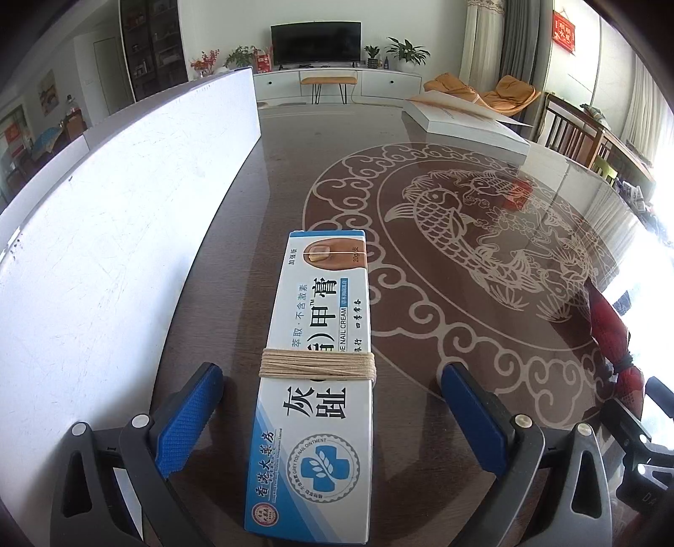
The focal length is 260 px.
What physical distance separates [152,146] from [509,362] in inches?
8.92

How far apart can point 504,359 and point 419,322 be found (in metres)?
0.056

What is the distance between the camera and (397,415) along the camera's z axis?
0.105 meters

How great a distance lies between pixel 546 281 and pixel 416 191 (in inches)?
5.32

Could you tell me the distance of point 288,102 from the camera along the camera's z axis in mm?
2129

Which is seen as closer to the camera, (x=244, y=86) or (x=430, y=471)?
(x=430, y=471)

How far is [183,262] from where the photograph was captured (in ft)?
0.480

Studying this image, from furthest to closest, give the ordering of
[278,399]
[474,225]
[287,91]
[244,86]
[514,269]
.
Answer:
[287,91] > [244,86] > [474,225] > [514,269] > [278,399]

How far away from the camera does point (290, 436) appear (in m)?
0.078

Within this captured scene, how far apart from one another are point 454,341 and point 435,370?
21 millimetres

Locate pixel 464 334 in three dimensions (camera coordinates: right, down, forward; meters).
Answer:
(0.074, 0.024, 0.128)

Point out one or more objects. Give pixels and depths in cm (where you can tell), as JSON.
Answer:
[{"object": "large white board", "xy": [105, 253]}, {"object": "long white-and-blue ointment box", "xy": [319, 435], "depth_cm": 7.8}]

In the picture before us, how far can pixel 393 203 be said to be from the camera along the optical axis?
0.641 ft

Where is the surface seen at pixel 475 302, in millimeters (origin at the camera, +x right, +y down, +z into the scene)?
(88, 7, 140)

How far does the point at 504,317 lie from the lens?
0.134 meters

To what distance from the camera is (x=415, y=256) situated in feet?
0.528

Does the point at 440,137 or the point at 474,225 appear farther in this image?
the point at 440,137

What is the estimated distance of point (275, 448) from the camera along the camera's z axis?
7.5 centimetres
